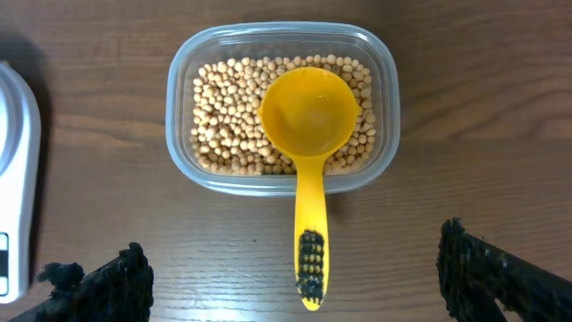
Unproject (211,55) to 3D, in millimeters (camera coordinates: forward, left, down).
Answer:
(216, 54, -77)

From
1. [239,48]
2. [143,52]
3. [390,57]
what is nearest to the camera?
[390,57]

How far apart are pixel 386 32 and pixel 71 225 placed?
1.148 feet

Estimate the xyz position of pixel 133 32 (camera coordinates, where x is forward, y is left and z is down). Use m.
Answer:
(0.284, 0.148, -0.125)

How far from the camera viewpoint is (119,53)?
0.927 feet

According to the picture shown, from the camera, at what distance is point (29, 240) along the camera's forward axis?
0.869ft

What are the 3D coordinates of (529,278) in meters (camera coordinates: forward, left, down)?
(0.063, -0.054, 0.026)

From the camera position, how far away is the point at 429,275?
0.255 m

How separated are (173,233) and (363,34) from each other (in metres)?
0.227

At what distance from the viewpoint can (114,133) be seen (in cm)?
27.4

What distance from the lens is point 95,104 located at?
27.8 cm

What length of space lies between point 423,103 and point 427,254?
0.138 m

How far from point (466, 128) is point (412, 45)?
0.094 metres

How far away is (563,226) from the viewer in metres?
0.256

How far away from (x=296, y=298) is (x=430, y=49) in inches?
10.38

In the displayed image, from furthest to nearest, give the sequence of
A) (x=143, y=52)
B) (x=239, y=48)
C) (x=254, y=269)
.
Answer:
1. (x=143, y=52)
2. (x=254, y=269)
3. (x=239, y=48)

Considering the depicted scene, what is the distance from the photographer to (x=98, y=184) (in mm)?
270

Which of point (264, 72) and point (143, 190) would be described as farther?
point (143, 190)

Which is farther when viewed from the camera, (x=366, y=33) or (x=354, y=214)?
(x=354, y=214)

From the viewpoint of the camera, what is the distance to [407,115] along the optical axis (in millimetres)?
271

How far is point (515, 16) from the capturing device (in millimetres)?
280

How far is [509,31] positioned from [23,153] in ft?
1.522
